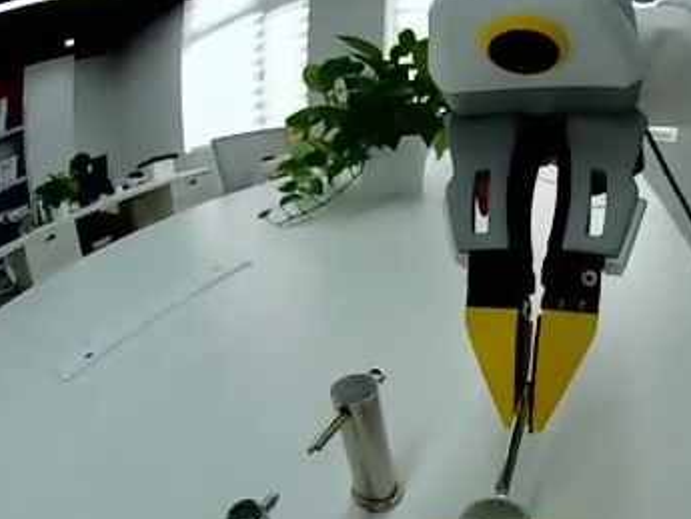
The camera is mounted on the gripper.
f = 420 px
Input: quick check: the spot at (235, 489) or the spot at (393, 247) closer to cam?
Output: spot at (235, 489)
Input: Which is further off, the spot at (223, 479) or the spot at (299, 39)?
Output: spot at (299, 39)
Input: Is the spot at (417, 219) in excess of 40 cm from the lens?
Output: yes
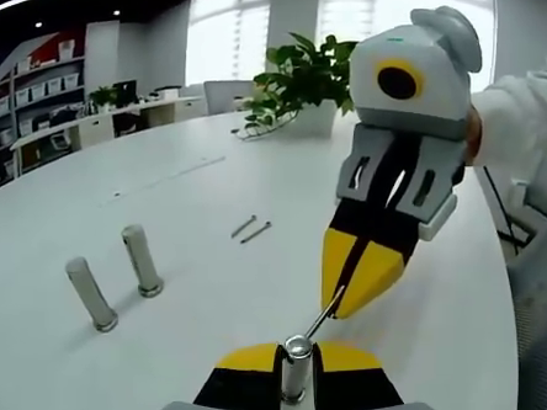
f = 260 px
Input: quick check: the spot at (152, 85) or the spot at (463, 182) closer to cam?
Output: spot at (463, 182)
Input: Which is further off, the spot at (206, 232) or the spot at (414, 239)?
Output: spot at (206, 232)
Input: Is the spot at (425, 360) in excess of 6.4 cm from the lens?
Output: yes
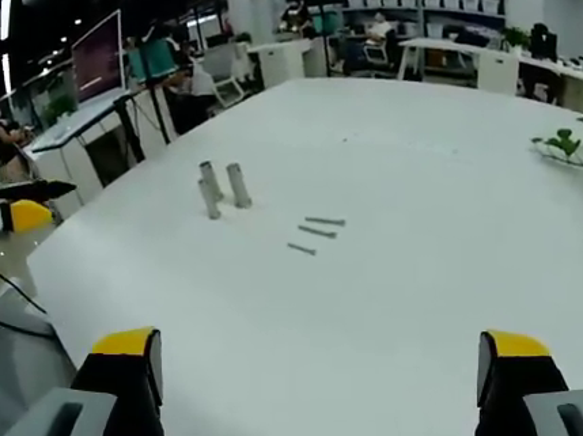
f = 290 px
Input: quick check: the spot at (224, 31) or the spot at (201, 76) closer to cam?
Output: spot at (201, 76)
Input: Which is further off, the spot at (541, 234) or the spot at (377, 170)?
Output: spot at (377, 170)
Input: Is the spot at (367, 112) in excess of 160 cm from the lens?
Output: no
